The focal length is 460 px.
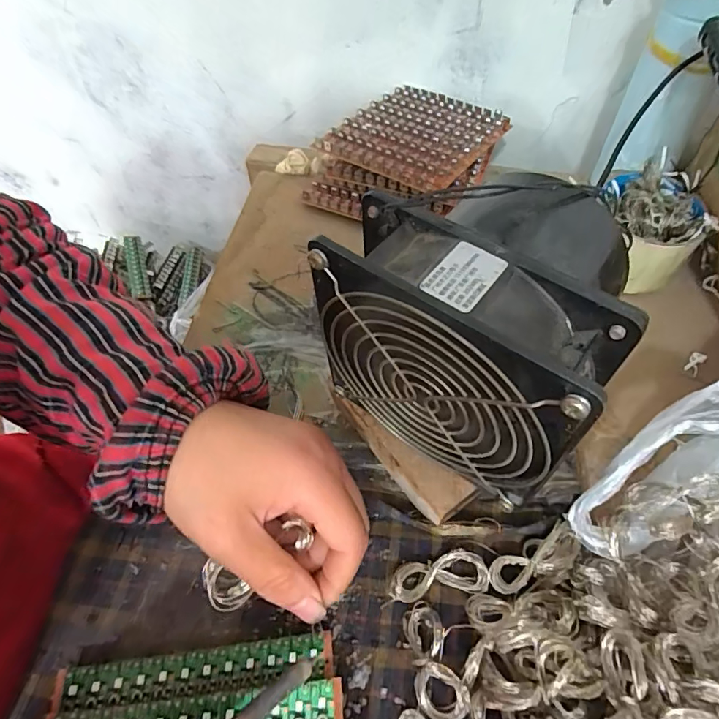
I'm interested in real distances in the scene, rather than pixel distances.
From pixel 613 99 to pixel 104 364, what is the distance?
0.50 metres

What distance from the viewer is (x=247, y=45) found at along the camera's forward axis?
1.529 feet

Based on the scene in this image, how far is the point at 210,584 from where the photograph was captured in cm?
23.3

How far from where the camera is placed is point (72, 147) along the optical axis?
60.4 centimetres

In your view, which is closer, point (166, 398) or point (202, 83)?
point (166, 398)

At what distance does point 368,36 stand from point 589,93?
0.23 m

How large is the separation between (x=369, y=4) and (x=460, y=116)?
134mm

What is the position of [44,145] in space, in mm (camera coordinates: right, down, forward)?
(-407, -280, 607)

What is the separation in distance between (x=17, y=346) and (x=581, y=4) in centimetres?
48.9

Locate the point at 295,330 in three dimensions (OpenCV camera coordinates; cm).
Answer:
(-4.7, -2.3, 34.6)

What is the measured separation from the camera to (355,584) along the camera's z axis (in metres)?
0.26

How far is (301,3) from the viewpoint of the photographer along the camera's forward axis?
0.42m

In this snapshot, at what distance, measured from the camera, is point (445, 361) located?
0.17m

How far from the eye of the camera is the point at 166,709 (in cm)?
21.6

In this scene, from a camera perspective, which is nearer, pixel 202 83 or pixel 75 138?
pixel 202 83

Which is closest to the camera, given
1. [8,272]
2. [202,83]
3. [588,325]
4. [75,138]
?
[588,325]

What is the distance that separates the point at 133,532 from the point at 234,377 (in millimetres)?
110

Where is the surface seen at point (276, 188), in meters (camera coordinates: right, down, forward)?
(-0.079, -0.166, 0.438)

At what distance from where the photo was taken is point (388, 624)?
0.24 meters

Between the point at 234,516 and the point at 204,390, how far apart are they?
59 millimetres

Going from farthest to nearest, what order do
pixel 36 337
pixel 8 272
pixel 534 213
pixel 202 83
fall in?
pixel 202 83, pixel 8 272, pixel 36 337, pixel 534 213

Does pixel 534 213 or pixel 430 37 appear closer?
pixel 534 213

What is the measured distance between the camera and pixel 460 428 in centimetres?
19.9
